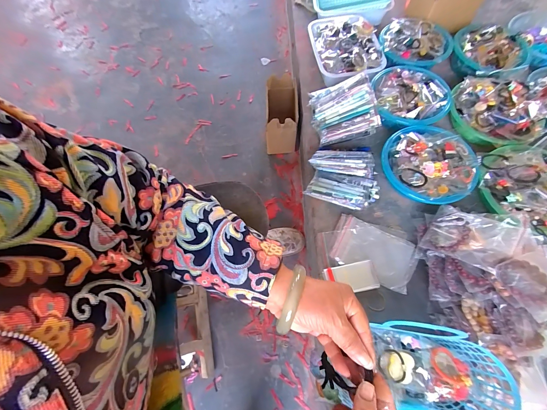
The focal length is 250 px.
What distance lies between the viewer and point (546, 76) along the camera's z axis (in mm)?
741

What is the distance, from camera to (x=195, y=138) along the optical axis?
1022mm

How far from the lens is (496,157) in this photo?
63.0cm

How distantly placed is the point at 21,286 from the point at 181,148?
35.88 inches

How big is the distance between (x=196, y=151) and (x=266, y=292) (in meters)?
0.845

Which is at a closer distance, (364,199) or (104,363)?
(104,363)

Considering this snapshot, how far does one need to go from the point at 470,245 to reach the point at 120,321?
0.635 m

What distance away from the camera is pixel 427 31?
31.32 inches

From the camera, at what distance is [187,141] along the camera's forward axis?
1.021 meters

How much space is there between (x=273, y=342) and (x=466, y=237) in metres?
0.557

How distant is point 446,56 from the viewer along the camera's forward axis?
77.7 cm

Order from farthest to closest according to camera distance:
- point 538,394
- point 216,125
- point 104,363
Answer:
point 216,125 > point 538,394 > point 104,363

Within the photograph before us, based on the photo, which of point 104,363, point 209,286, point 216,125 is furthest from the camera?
point 216,125

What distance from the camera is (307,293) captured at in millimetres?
263

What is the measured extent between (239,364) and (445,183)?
0.714 m

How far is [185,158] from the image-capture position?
97.8 centimetres

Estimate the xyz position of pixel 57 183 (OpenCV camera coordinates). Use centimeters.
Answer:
(-15.3, -1.5, 17.8)

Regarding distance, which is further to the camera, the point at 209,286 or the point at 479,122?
the point at 479,122

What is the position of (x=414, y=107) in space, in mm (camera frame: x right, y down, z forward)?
(388, -270, 695)

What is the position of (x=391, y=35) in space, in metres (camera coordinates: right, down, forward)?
(0.372, -0.535, 0.796)

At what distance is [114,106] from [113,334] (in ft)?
4.043

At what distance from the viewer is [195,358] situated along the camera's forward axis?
707mm

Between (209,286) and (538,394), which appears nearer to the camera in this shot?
(209,286)
